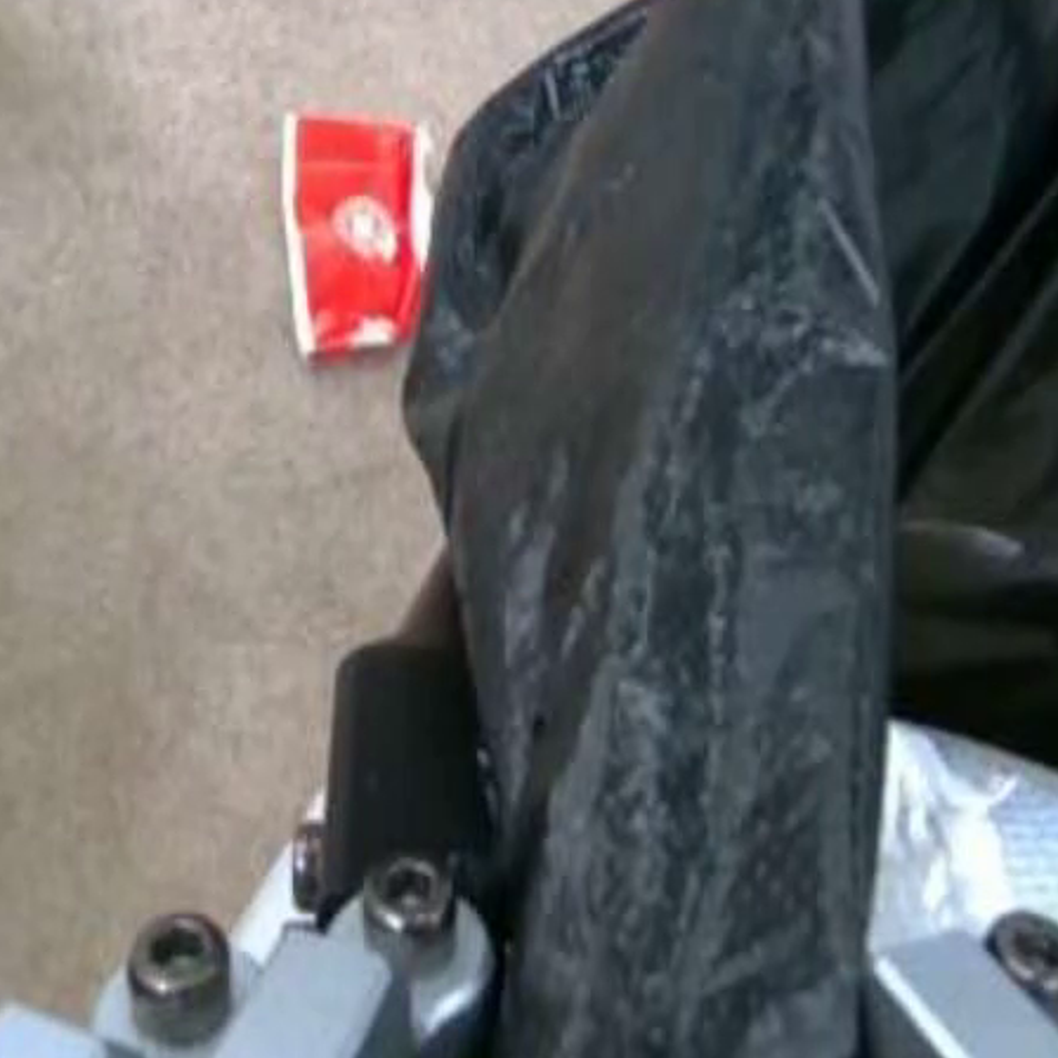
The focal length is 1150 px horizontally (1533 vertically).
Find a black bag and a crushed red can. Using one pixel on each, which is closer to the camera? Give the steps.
Black bag: pixel (1000, 327), depth ≈ 17.7 cm
Crushed red can: pixel (353, 178), depth ≈ 75.0 cm
Comparison: 17.7 < 75.0
Answer: black bag
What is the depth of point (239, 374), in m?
0.68
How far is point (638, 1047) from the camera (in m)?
0.09
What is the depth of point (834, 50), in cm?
10.9
